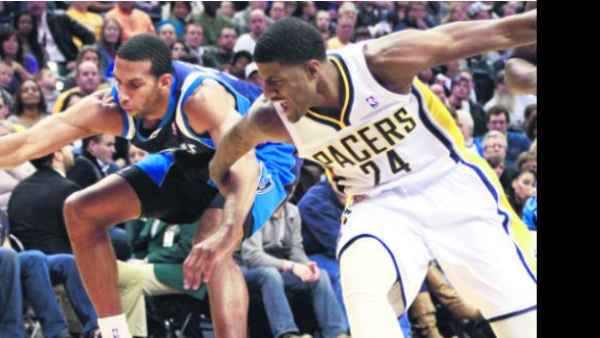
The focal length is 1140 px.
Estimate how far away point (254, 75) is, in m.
11.758
